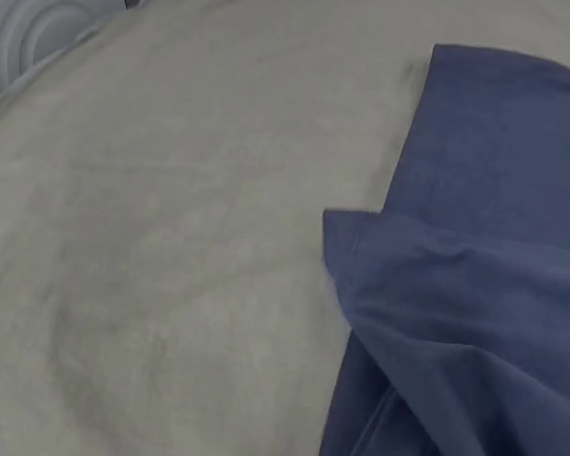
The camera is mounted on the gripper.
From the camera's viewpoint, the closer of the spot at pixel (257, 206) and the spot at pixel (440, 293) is the spot at pixel (440, 293).
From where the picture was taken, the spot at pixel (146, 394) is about 5.4 inches away.
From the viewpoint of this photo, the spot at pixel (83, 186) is 10.1 inches away.
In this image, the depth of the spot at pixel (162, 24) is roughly 22.6 inches.
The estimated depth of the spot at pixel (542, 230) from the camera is 5.7 inches.
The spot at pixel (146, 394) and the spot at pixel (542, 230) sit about 7.0 inches from each other.
